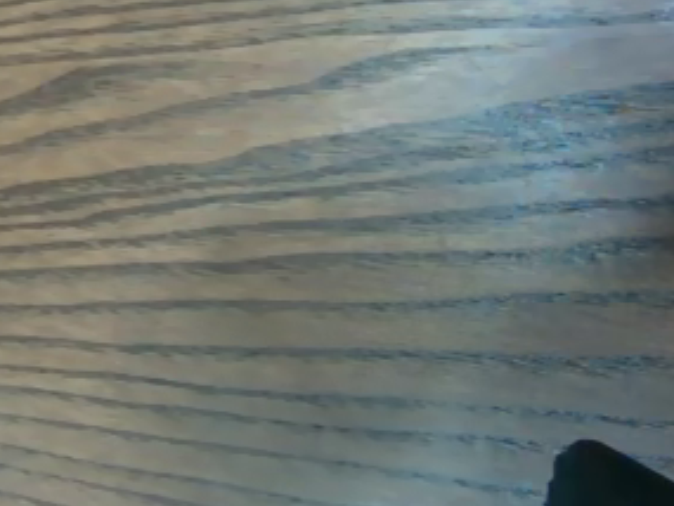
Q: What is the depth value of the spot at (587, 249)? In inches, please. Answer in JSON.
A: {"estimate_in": 5.6}
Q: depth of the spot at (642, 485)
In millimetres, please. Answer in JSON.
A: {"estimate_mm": 89}
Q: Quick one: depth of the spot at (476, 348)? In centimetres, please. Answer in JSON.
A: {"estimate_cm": 15.1}
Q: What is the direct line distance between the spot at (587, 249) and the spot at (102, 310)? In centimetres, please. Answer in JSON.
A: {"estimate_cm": 10.6}
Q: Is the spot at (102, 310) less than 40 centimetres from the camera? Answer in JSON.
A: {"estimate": true}
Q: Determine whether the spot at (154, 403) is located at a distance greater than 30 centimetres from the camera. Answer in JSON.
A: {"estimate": false}
